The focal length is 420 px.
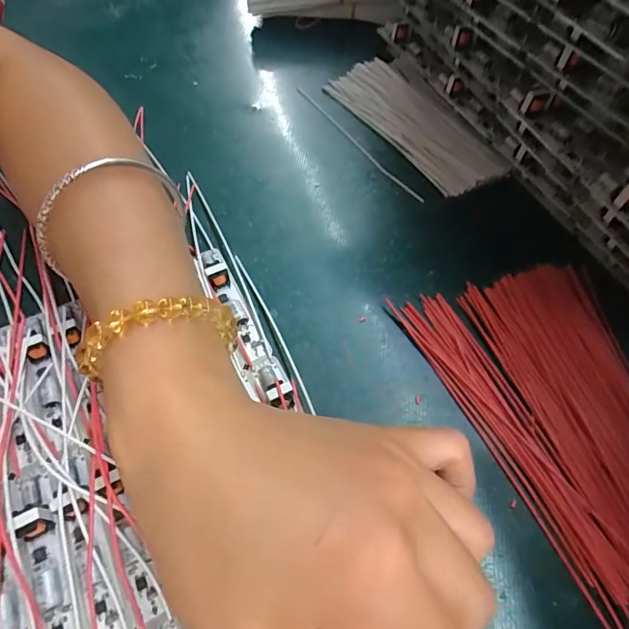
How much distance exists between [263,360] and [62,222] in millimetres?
104

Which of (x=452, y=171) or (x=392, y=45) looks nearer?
(x=452, y=171)

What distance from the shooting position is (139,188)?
0.609 ft

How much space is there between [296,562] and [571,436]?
5.63 inches

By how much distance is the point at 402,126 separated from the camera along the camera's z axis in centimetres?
28.7

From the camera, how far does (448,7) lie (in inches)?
10.11

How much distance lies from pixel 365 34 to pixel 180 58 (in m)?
0.152

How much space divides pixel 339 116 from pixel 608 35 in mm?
169

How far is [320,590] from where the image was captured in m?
0.093

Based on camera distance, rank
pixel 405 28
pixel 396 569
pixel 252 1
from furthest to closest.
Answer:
pixel 252 1
pixel 405 28
pixel 396 569

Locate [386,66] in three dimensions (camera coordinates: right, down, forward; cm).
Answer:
(5.5, -18.9, 32.0)

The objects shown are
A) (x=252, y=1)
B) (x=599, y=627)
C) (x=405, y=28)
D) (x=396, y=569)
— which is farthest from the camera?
(x=252, y=1)

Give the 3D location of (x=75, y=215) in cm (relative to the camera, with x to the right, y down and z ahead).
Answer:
(-9.9, -4.1, 17.4)

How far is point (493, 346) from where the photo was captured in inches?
8.06

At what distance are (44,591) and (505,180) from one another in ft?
0.989

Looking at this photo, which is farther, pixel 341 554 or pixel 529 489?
pixel 529 489

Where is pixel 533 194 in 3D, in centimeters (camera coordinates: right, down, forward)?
(13.6, -7.5, 26.0)

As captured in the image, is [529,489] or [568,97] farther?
[568,97]

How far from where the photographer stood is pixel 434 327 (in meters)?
0.210

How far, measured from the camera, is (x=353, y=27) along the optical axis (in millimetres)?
342

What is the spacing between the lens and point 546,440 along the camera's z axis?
18.2 cm

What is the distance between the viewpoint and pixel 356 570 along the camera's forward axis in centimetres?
9.3

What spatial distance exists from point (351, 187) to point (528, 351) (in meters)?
0.139
